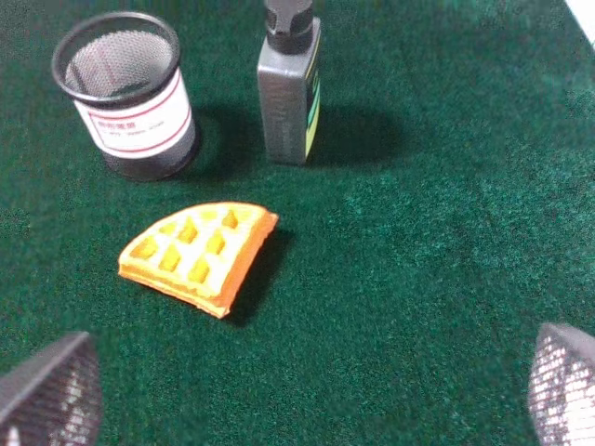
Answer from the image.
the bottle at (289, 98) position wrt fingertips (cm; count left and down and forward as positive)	[0.8, -0.6, 30.5]
